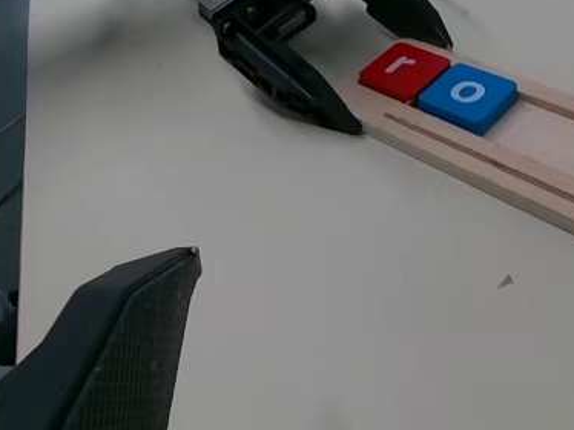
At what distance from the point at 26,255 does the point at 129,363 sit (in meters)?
0.204

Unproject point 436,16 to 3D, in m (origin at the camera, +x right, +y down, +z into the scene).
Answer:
(0.070, -0.093, 0.277)

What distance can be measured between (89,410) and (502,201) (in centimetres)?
18.2

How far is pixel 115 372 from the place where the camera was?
0.229ft

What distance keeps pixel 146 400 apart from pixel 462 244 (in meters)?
0.149

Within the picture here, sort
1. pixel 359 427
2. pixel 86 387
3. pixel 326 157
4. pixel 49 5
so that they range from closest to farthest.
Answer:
pixel 86 387, pixel 359 427, pixel 326 157, pixel 49 5

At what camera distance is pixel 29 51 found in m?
0.371

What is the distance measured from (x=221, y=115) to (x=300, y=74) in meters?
0.046

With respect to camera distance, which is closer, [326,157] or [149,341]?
[149,341]

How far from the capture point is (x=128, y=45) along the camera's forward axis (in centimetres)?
34.6

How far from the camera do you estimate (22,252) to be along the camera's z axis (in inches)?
10.25

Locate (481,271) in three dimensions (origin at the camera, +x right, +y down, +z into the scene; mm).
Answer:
(65, 19, 196)

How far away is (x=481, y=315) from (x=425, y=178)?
0.063 m

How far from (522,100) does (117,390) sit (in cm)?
21.5

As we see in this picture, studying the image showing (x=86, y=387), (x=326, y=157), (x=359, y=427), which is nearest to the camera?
(x=86, y=387)

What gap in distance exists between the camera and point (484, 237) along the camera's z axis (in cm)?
20.5

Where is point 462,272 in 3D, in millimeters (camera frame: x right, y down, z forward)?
(59, 19, 197)

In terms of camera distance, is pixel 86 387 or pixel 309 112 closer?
pixel 86 387

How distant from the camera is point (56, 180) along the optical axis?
0.932ft

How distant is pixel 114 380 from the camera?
6.9cm

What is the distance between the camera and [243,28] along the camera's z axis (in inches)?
10.46

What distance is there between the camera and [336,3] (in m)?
0.327

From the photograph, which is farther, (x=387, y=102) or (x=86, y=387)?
(x=387, y=102)
